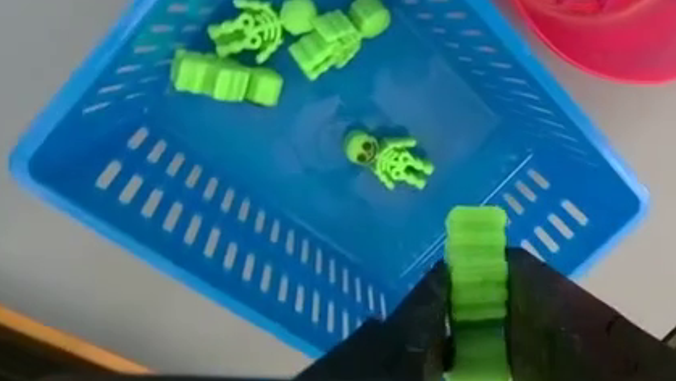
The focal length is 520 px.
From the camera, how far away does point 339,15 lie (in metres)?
0.172

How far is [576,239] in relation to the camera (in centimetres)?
17.3

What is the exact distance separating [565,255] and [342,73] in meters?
0.102

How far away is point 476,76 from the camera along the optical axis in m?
0.183

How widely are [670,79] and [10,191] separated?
9.12 inches

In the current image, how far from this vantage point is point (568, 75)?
20.3cm

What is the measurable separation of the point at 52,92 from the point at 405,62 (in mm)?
121

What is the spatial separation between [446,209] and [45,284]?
16.2cm

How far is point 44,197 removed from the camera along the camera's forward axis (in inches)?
5.57

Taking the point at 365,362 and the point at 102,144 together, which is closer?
the point at 365,362

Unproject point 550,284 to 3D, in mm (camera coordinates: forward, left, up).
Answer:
(81, -34, -15)

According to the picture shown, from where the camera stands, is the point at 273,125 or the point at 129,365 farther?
the point at 129,365

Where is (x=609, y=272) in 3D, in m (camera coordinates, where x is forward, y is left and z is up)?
(0.252, -0.139, -0.042)

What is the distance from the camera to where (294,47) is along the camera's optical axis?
0.177 metres

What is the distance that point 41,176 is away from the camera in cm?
14.0

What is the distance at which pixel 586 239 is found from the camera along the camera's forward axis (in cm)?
17.0

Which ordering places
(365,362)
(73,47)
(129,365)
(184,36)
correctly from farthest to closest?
(129,365), (73,47), (184,36), (365,362)

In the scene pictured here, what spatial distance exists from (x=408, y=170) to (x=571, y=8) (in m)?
0.085

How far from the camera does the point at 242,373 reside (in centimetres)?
25.2

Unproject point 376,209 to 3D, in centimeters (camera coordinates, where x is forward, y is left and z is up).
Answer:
(21.5, -1.7, -0.8)

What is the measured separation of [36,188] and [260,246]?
0.071 meters

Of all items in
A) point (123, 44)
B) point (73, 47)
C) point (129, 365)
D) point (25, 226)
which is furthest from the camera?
point (129, 365)

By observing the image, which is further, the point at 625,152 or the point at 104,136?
the point at 625,152
